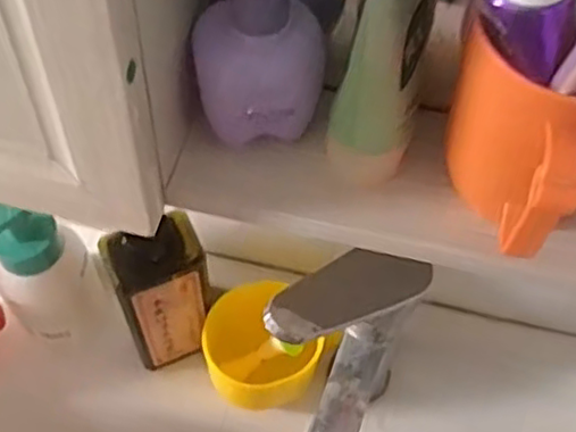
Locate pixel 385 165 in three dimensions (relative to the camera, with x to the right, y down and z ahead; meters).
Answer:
(0.050, -0.026, 0.381)

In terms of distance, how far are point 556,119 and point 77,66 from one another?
0.18 meters

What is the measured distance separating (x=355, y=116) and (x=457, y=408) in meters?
0.38

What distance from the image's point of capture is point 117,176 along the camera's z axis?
1.102ft

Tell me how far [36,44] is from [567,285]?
0.43m

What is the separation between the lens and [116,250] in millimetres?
470

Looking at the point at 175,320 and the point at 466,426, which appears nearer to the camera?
the point at 175,320

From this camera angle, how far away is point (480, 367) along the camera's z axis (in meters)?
0.62

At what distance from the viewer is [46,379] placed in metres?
0.61

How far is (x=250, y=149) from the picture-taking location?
38.9cm

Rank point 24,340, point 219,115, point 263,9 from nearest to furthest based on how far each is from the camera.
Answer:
1. point 263,9
2. point 219,115
3. point 24,340

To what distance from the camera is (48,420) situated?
0.63 metres

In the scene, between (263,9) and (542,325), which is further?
(542,325)

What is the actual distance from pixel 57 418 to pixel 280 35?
435 mm

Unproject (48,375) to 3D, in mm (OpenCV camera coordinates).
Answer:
(-197, 131, 609)

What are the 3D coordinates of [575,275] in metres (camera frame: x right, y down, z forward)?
(0.216, 0.045, 0.560)

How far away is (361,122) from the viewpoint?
1.120 feet

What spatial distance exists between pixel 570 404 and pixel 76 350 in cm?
40.4

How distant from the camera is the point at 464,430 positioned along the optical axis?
0.64 meters

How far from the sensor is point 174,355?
0.57 metres

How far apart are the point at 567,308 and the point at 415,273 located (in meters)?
0.21

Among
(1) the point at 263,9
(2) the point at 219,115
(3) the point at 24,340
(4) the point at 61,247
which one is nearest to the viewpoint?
(1) the point at 263,9

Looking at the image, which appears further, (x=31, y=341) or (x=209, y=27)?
(x=31, y=341)
